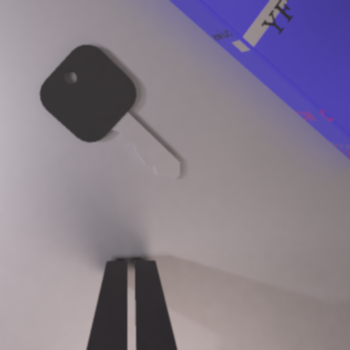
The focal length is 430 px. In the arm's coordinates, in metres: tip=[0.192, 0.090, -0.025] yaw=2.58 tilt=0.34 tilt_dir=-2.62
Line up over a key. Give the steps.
Key: pixel (101, 106)
Where the gripper would land: (129, 264)
Error right in the image ≈ -0.010 m
Error up in the image ≈ 0.057 m
Image right, in the arm's axes = (cos(yaw), sin(yaw)) = (cos(2.58), sin(2.58)) = (-0.846, 0.533)
Image up, in the arm's axes = (-sin(yaw), cos(yaw)) = (-0.533, -0.846)
Move = error right × image right + error up × image up = -0.010 × (-0.846, 0.533) + 0.057 × (-0.533, -0.846) = (-0.022, -0.054) m
New position = tip + move = (0.192, 0.090) + (-0.022, -0.054) = (0.170, 0.036) m
Length of the move = √((-0.022)² + (-0.054)²) = 0.058 m
Lined up before the move (within 0.02 m)? 0.058 ≥ 0.02, so no
